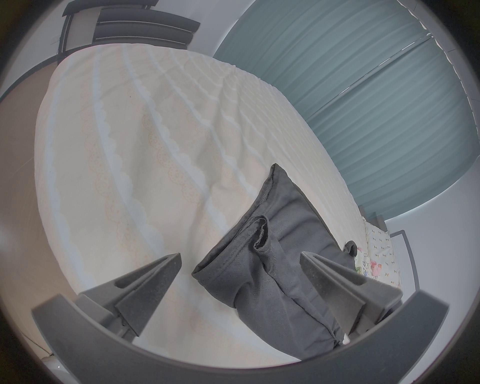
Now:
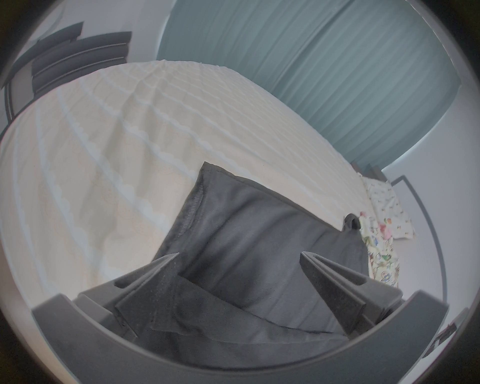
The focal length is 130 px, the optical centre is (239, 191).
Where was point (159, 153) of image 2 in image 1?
[247, 144]
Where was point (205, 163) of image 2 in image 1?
[275, 164]
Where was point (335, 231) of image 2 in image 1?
[338, 248]
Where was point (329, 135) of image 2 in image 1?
[346, 176]
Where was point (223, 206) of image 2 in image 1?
[286, 195]
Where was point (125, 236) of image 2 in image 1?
[228, 189]
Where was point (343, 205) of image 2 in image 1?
[346, 234]
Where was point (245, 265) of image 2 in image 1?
[291, 238]
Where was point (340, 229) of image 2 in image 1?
[341, 249]
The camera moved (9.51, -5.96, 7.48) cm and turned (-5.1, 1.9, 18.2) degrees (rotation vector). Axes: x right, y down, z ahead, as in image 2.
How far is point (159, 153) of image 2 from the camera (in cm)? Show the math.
Same point in image 1: (247, 144)
Lens distortion: too large to triangulate
Depth ~ 17.3 cm
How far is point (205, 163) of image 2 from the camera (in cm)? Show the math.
Same point in image 1: (275, 164)
Lens distortion: small
Without the rotation = (275, 164) rotated by (5.1, -1.9, -18.2) degrees = (259, 143)
Parallax in x = 259 - 205 = 54 px
Pixels from centre = 259 - 239 = 20 px
Depth = (focal length * move right - pixels from centre * move ahead) / parallax = (130 * 9.51 - 20 * 7.48) / 54 = (1236.3 - 149.6) / 54 = 1086.7 / 54 = 20.1 cm
